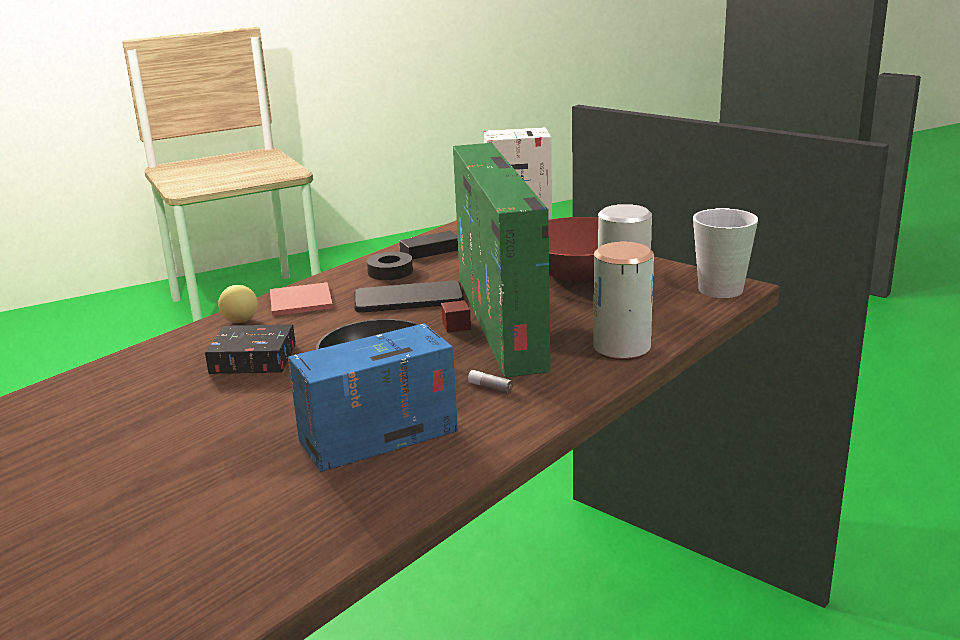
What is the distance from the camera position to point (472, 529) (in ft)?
6.731

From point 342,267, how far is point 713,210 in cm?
53.0

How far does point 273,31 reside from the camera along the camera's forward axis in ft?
10.987

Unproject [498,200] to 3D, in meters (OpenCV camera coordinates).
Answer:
(0.020, -0.128, 1.048)

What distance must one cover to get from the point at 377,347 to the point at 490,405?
0.151 metres

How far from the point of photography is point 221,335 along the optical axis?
1153 mm

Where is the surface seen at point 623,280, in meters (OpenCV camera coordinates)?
(0.157, -0.043, 1.069)

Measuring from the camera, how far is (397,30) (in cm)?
354.8

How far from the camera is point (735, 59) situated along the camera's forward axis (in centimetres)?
310.8

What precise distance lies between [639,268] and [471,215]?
231 mm

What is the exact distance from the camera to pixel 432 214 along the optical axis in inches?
152.53

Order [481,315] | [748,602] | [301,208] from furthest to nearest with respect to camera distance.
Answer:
[301,208] > [748,602] > [481,315]

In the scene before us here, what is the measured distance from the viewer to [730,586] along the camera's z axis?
6.084 feet

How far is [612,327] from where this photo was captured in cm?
109.6

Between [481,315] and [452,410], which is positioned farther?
[481,315]

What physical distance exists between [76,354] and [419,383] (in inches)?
90.35

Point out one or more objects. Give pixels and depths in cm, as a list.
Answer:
- box (504, 257): 102.8 cm

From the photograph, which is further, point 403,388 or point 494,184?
point 494,184
